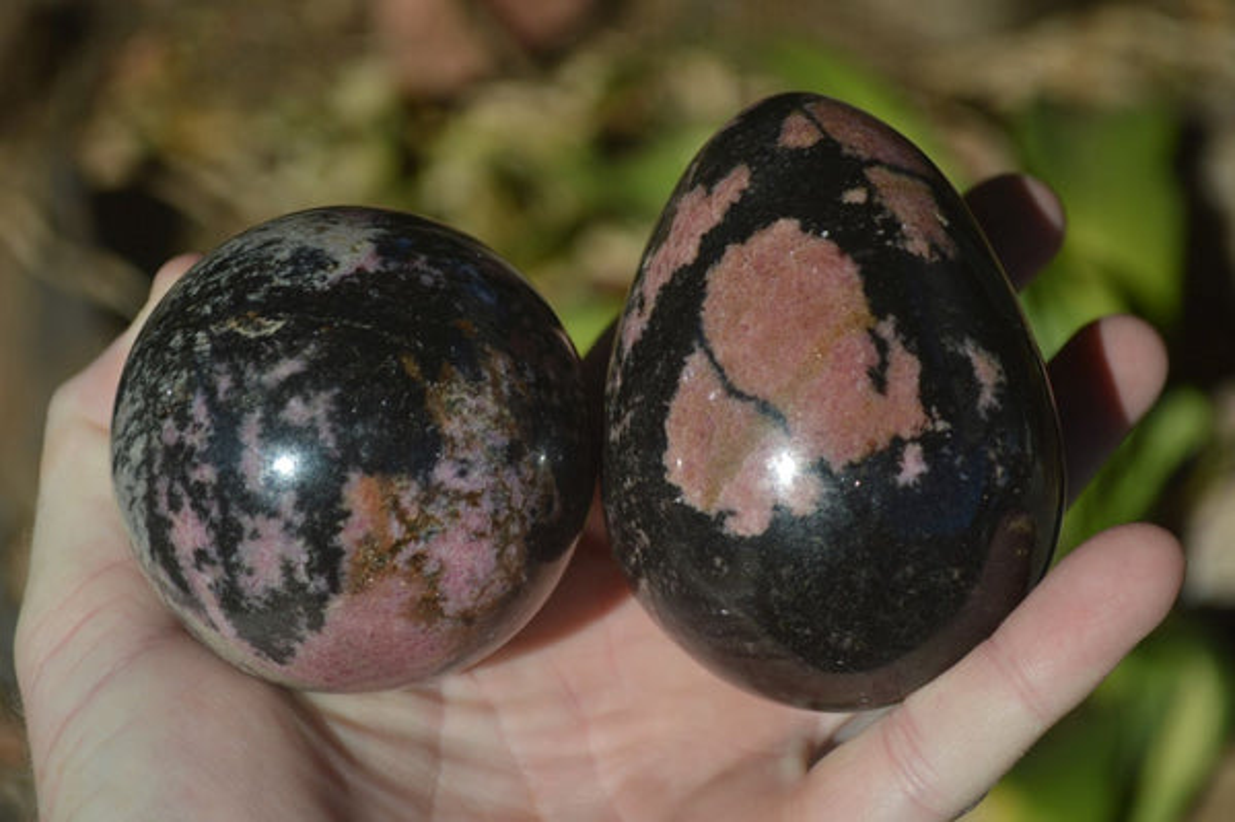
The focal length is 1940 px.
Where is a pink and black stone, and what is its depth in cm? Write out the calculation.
Pixel: (828, 415)
Edge pixels: (795, 93), (853, 707)
Span in pixels = √((853 − 795)² + (707 − 93)²) = 617 px
Real span ≈ 7.1 cm
Depth = focal length × real span ÷ span in pixels = 1940 × 7.1 ÷ 617 = 22.3 cm
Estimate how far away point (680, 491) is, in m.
0.225
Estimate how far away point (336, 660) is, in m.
0.229
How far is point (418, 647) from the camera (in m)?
0.230
